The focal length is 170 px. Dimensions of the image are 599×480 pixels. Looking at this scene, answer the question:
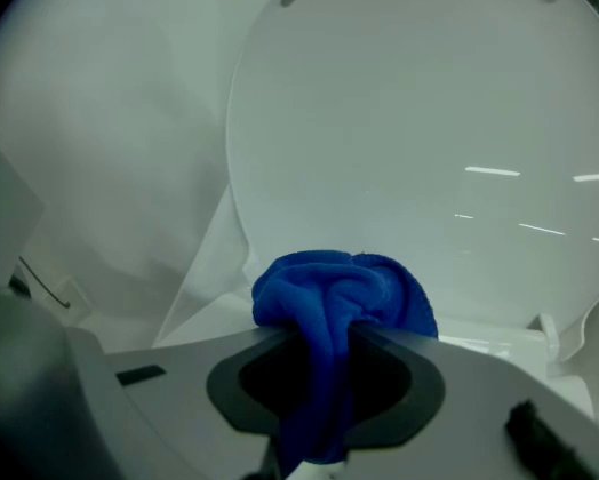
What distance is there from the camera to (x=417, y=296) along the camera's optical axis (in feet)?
0.295

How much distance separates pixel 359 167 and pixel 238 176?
0.112 metres

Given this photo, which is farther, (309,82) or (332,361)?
(309,82)

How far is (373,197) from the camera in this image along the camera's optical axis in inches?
4.39

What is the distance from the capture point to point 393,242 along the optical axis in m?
0.110

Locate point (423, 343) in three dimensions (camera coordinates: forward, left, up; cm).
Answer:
(5.7, -5.2, -4.6)

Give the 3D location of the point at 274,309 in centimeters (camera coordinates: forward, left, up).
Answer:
(10.3, 1.6, -4.2)

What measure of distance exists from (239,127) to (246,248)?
0.122m

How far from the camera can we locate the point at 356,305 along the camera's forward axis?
94mm

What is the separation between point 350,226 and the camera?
12.6cm

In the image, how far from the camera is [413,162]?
91 millimetres

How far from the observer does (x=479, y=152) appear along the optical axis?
64 millimetres

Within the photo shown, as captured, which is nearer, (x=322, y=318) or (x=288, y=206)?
(x=322, y=318)

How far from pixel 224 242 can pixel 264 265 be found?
52 millimetres

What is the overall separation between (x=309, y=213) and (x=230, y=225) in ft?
0.304

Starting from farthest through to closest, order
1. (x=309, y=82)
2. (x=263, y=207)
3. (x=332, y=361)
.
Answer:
1. (x=263, y=207)
2. (x=309, y=82)
3. (x=332, y=361)

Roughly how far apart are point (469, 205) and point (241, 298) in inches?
7.67

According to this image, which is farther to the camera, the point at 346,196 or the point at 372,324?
the point at 346,196

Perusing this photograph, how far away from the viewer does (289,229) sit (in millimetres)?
155

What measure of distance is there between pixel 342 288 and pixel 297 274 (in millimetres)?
29

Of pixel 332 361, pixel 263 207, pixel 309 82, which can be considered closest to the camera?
pixel 332 361

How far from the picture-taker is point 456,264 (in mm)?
86

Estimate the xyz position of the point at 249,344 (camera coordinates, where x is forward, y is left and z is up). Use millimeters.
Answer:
(71, 23, -47)
